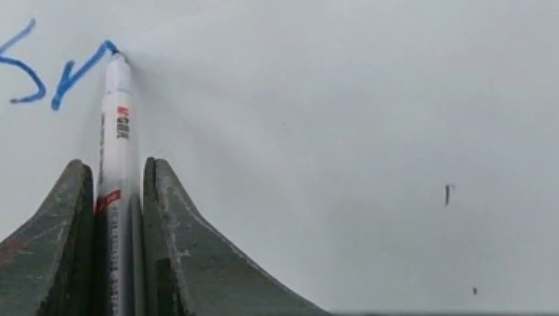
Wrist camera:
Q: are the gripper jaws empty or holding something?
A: holding a marker
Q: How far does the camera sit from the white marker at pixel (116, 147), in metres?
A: ~0.152 m
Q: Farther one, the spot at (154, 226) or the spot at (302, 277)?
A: the spot at (302, 277)
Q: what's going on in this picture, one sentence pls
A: A gripper is holding a white marker against a pale surface that has blue handwriting on it.
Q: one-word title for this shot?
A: Writing
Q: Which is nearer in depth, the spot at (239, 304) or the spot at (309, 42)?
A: the spot at (239, 304)
